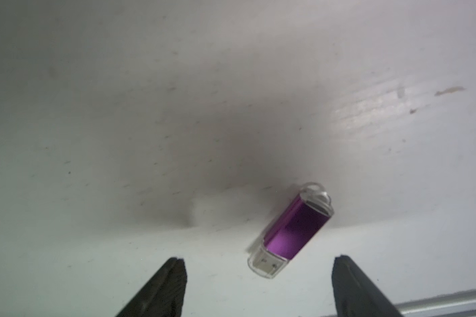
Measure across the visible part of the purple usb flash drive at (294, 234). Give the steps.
True size ≈ 1.8 cm
Endpoints: (276, 218), (305, 244)
Apparent size = sqrt((305 - 276)^2 + (244 - 218)^2) = 39 px
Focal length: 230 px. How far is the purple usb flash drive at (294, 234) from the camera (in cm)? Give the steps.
Distance from the camera = focal length * true size / apparent size = 230 * 1.8 / 39 = 10.6 cm
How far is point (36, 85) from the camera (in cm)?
8.4
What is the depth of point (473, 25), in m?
0.07
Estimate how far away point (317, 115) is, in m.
0.09
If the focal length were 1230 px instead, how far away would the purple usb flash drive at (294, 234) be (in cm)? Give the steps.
Distance from the camera = focal length * true size / apparent size = 1230 * 1.8 / 39 = 56.8 cm
